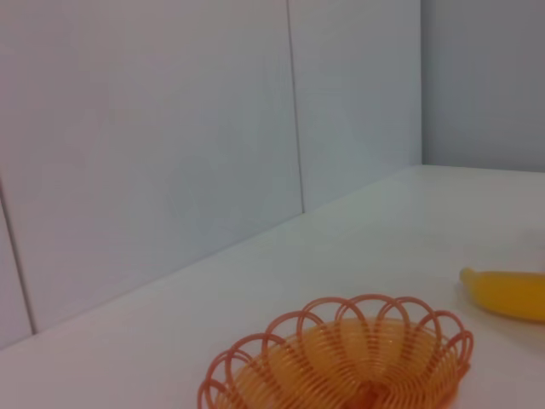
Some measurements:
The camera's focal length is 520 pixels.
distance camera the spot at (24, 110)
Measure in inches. 16.6 inches
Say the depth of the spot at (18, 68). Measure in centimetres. 41.2 centimetres
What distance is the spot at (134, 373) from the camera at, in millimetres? 387 millimetres
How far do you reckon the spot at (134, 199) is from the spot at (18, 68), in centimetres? 15.5 centimetres
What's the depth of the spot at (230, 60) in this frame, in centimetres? 57.9 centimetres
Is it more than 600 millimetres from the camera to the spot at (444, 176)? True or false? true
